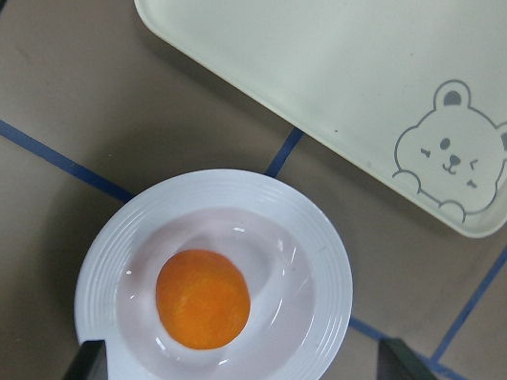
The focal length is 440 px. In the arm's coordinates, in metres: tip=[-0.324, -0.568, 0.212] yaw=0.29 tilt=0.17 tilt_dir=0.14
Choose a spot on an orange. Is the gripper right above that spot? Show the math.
Orange: pixel (202, 290)
Spot straight below the gripper: (180, 232)
Gap right in the image ~ 0.009 m
Gap up in the image ~ -0.031 m
Image right, in the arm's axes = (cos(yaw), sin(yaw)) = (cos(0.29), sin(0.29)) = (0.958, 0.286)
Image up, in the arm's axes = (-sin(yaw), cos(yaw)) = (-0.286, 0.958)
Move = gap right * image right + gap up * image up = 0.009 * (0.958, 0.286) + (-0.031) * (-0.286, 0.958) = (0.017, -0.027) m
New position = tip + move = (-0.324, -0.568) + (0.017, -0.027) = (-0.307, -0.595) m
Distance to move = sqrt(0.017**2 + (-0.027)**2) = 0.032 m
Lined up (within 0.02 m)? 0.032 >= 0.02, so no
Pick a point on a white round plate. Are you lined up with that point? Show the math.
White round plate: pixel (246, 216)
Spot straight below the gripper: (180, 232)
Gap right in the image ~ 0.052 m
Gap up in the image ~ 0.011 m
Image right, in the arm's axes = (cos(yaw), sin(yaw)) = (cos(0.29), sin(0.29)) = (0.958, 0.286)
Image up, in the arm's axes = (-sin(yaw), cos(yaw)) = (-0.286, 0.958)
Move = gap right * image right + gap up * image up = 0.052 * (0.958, 0.286) + 0.011 * (-0.286, 0.958) = (0.047, 0.025) m
New position = tip + move = (-0.324, -0.568) + (0.047, 0.025) = (-0.277, -0.543) m
Distance to move = sqrt(0.047**2 + 0.025**2) = 0.053 m
Lined up (within 0.02 m)? 0.053 >= 0.02, so no
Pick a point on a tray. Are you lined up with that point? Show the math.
Tray: pixel (380, 56)
Spot straight below the gripper: (180, 232)
Gap right in the image ~ 0.171 m
Gap up in the image ~ 0.136 m
Image right, in the arm's axes = (cos(yaw), sin(yaw)) = (cos(0.29), sin(0.29)) = (0.958, 0.286)
Image up, in the arm's axes = (-sin(yaw), cos(yaw)) = (-0.286, 0.958)
Move = gap right * image right + gap up * image up = 0.171 * (0.958, 0.286) + 0.136 * (-0.286, 0.958) = (0.125, 0.179) m
New position = tip + move = (-0.324, -0.568) + (0.125, 0.179) = (-0.199, -0.389) m
Distance to move = sqrt(0.125**2 + 0.179**2) = 0.218 m
Lined up (within 0.02 m)? 0.218 >= 0.02, so no
